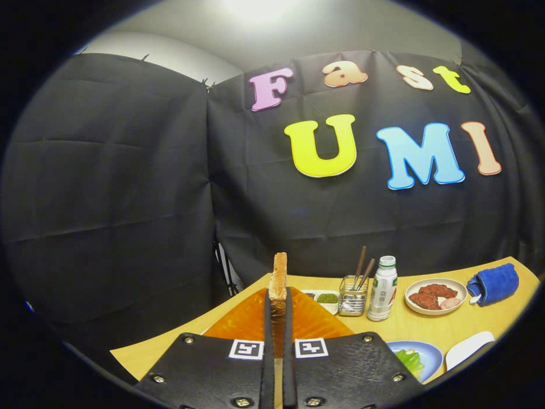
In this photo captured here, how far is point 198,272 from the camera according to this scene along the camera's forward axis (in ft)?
2.869

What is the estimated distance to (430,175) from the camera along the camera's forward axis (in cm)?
57.9

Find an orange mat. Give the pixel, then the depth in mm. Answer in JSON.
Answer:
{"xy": [248, 319], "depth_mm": 90}

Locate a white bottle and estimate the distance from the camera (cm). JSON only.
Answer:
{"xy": [383, 288], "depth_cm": 34.0}

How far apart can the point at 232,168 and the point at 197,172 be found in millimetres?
194

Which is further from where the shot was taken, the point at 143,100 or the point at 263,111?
the point at 263,111

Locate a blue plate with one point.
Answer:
(431,352)

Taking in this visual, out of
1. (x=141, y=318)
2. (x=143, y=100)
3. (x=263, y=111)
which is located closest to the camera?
(x=141, y=318)

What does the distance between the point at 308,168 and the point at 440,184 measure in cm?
59.4

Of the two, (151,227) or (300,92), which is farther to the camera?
(300,92)

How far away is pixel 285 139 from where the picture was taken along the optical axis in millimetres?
874

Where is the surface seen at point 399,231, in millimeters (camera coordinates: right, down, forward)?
(506, 116, 640)

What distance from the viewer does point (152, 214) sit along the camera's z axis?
719 mm

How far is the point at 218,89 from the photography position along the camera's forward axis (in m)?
1.048

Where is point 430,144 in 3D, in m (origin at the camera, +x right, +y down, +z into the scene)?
(0.666, -0.304, 0.569)

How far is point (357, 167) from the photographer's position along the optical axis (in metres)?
0.727

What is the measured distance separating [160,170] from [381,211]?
3.211 ft

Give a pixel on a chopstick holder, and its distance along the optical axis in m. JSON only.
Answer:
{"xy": [353, 295], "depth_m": 0.417}

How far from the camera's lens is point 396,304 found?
398 mm

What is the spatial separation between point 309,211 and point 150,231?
2.281 feet

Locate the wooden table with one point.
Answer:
[459, 329]

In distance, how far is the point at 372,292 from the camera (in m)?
0.369

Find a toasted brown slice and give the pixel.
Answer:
(279, 277)
